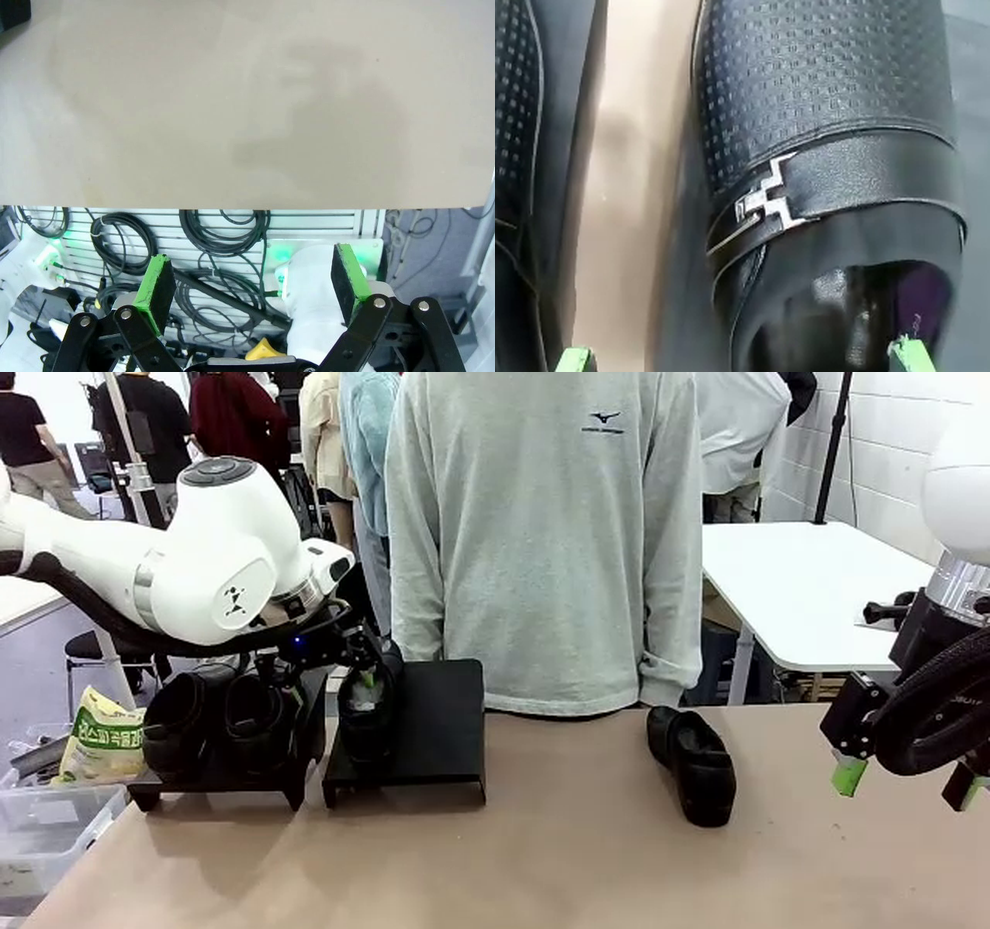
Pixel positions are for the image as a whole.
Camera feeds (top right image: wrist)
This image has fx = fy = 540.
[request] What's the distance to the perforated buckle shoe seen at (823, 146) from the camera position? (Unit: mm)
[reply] 156
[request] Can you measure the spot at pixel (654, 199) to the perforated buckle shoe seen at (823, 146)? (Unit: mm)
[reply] 171
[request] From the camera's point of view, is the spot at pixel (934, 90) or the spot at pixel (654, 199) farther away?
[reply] spot at pixel (654, 199)
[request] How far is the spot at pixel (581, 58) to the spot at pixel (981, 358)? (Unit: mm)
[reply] 249
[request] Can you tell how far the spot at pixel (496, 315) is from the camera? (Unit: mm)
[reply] 160
